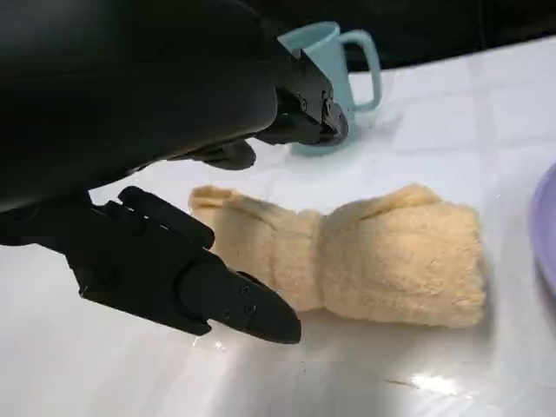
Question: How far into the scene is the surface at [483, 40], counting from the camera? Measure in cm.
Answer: 64.8 cm

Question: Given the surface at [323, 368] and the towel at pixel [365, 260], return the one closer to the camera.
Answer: The towel at pixel [365, 260]

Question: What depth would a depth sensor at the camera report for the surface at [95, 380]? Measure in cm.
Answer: 22.7 cm

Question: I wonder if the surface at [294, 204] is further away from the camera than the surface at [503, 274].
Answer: Yes

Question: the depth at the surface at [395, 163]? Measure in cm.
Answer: 28.2 cm

